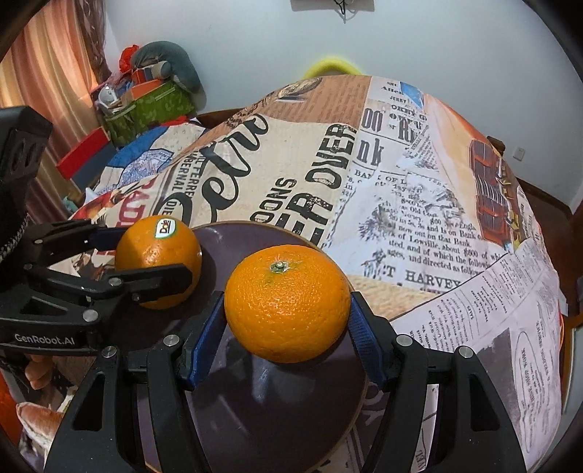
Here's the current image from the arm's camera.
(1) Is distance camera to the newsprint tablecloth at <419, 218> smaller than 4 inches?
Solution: nope
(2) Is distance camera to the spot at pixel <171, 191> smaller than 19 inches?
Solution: yep
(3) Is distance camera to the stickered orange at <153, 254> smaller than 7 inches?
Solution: yep
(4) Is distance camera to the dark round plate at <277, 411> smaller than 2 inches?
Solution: nope
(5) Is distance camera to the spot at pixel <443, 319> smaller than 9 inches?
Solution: yep
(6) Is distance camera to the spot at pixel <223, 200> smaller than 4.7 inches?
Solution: nope
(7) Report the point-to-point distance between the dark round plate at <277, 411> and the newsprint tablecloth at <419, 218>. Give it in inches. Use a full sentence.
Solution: From the dark round plate at <277, 411> to the newsprint tablecloth at <419, 218> it is 7.7 inches.
